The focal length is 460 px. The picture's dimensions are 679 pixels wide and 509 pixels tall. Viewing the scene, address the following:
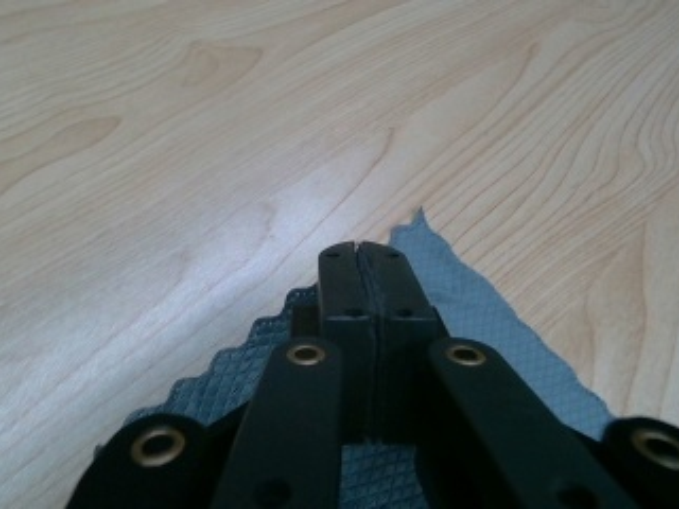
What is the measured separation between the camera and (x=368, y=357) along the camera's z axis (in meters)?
0.084

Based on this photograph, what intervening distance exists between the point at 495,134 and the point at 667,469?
0.167 m

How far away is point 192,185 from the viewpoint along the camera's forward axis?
15.1 centimetres

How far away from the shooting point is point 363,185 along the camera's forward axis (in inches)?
6.70

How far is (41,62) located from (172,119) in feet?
0.170

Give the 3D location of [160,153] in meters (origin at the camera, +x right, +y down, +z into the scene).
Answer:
(-0.061, -0.034, 0.153)

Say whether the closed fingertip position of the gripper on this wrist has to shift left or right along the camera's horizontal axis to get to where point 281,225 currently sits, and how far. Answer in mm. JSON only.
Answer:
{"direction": "left", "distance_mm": 22}

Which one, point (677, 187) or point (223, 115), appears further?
point (677, 187)

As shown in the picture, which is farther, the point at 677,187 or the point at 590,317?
the point at 677,187

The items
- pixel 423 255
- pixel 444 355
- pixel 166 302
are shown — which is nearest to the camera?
pixel 444 355

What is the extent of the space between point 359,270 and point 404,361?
0.027m

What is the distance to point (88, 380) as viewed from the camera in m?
0.116

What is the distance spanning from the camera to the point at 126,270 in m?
0.132

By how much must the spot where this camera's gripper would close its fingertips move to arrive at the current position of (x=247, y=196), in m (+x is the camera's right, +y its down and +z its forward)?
(-0.034, -0.027, 0.041)

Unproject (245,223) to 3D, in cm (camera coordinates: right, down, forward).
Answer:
(-3.1, -1.0, 15.0)

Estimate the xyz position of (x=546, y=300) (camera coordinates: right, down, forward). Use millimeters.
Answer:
(73, 16, 167)

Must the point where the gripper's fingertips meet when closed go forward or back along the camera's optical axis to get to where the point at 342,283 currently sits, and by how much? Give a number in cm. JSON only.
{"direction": "back", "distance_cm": 1.9}

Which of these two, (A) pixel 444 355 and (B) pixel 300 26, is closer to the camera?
(A) pixel 444 355

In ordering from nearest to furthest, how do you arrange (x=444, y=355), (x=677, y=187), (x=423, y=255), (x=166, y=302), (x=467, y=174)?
(x=444, y=355)
(x=166, y=302)
(x=423, y=255)
(x=467, y=174)
(x=677, y=187)

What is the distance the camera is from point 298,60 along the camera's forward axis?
0.193 metres

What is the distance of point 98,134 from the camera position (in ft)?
0.495

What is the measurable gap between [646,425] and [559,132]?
0.180 meters

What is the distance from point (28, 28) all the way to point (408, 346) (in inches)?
7.15

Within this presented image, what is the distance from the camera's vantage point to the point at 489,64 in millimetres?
225

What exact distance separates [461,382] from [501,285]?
106 millimetres

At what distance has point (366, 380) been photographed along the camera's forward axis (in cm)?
8.5

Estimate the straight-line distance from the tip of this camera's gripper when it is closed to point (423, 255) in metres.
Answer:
0.054
